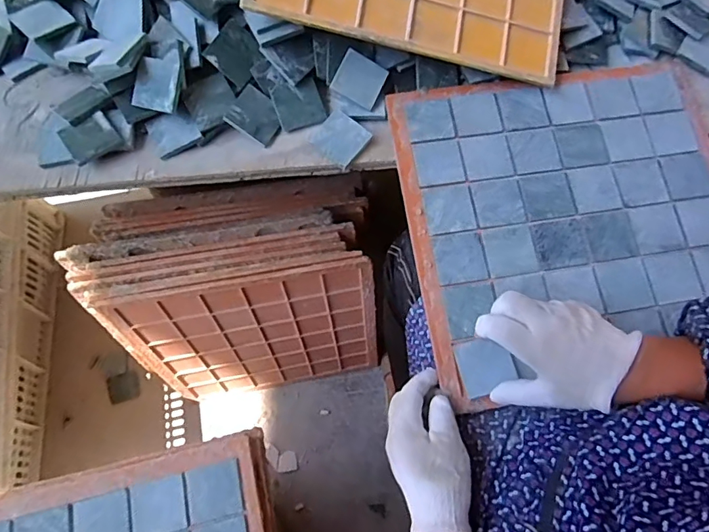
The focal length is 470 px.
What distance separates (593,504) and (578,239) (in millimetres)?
250

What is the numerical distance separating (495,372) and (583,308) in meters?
0.095

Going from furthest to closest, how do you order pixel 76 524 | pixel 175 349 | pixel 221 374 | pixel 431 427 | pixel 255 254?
pixel 221 374 > pixel 175 349 > pixel 255 254 > pixel 76 524 > pixel 431 427

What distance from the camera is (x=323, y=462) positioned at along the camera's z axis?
82.9 cm

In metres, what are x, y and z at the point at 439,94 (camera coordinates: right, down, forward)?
(0.093, -0.186, 0.501)

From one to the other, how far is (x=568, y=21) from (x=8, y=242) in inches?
35.68

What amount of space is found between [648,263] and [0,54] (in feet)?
2.320

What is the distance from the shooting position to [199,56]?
0.477 metres

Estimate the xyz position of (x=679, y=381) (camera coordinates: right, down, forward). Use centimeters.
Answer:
(24.5, 8.7, 33.7)

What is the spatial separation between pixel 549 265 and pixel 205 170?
0.357m

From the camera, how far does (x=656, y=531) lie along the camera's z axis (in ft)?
0.781

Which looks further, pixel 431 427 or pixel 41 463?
pixel 41 463

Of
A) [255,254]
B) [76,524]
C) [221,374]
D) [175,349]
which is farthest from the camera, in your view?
[221,374]

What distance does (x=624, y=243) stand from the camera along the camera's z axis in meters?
0.453

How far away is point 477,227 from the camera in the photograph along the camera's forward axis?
1.503 feet

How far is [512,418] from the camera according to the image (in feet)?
1.323

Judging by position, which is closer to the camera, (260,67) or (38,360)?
(260,67)

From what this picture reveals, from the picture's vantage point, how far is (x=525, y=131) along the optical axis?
485 millimetres

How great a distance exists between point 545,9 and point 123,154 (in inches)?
18.50

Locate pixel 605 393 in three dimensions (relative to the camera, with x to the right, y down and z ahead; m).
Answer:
(0.193, 0.098, 0.348)

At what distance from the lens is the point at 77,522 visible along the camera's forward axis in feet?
1.481

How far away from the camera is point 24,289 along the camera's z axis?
84.1 cm

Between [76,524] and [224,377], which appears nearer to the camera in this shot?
[76,524]
